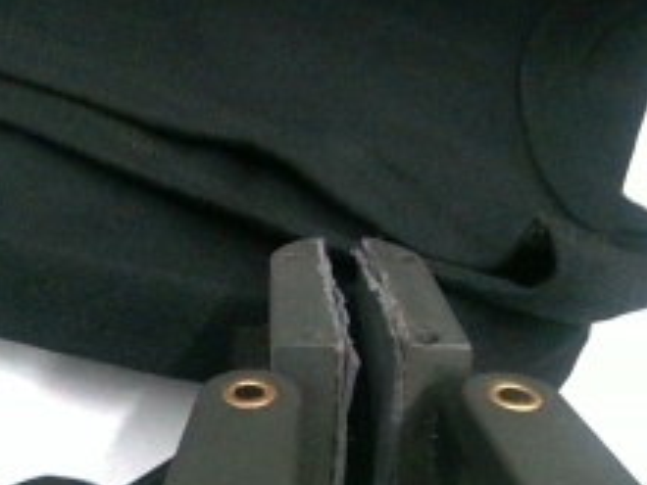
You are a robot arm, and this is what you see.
At what distance from the camera does point 298,54 appear? I need it in millimeters. Tell me briefly.
Relative to the camera, point 298,54 sits at a depth of 180 mm.
distance from camera to point 595,183? I need it in millimeters. Tell me briefly.
Point 595,183 has a depth from the camera of 164 mm.
What's the range from the camera to point 413,424? I need it in millimeters. Tell me briefly.
In camera coordinates, point 413,424 has a depth of 82 mm.
